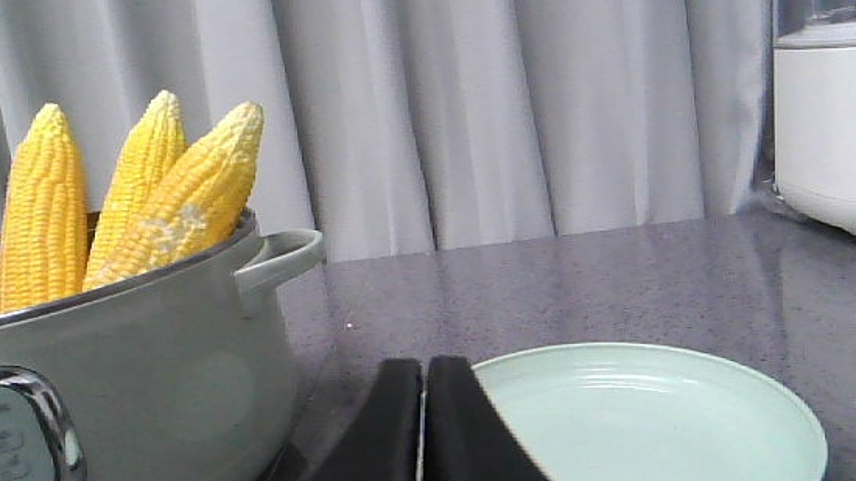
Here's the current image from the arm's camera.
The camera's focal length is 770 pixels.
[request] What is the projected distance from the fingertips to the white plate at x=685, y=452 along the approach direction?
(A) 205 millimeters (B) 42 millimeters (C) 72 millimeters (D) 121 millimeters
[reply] (A)
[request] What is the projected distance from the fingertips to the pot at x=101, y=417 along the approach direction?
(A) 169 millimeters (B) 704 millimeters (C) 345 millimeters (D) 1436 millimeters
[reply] (A)
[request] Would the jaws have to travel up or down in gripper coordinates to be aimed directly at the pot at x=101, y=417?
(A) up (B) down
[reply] (B)
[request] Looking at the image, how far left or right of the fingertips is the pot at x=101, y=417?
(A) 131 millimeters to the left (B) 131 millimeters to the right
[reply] (A)
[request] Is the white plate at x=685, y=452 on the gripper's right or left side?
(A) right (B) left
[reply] (A)
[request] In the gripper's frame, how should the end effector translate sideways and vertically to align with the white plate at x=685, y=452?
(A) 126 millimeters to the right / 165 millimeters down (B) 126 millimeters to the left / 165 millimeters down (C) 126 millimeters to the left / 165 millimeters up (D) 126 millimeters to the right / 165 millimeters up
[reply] (A)
